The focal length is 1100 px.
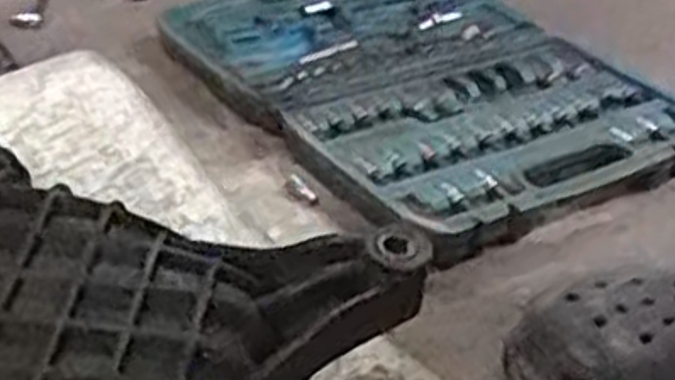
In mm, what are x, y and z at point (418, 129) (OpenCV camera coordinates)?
(57, -42, 772)

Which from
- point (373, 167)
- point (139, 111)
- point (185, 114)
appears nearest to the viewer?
point (139, 111)

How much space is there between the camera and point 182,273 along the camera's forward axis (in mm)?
368

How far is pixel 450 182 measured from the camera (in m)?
0.709

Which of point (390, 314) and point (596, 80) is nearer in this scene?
point (390, 314)

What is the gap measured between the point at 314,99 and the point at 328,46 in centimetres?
10.7

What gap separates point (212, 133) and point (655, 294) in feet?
1.218

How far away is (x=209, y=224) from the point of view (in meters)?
0.616

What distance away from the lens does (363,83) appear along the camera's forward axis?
2.716 ft

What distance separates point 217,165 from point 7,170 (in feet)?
1.229

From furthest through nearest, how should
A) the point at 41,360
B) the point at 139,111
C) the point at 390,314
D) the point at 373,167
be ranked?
the point at 373,167 → the point at 139,111 → the point at 390,314 → the point at 41,360

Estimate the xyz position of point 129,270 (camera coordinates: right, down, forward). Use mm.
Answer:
(-68, 26, 368)

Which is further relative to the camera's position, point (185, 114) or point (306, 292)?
point (185, 114)

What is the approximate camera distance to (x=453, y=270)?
0.668 m

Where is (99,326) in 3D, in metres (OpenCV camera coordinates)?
(-0.073, 0.042, 0.344)

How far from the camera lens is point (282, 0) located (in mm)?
947

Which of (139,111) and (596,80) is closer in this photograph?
(139,111)

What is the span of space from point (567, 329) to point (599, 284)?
1.77 inches

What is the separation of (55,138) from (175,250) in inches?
10.79

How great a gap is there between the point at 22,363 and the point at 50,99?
33.6 cm

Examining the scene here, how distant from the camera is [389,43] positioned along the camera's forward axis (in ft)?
2.952

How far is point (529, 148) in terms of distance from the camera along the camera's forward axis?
0.754m

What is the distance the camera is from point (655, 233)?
2.335 ft
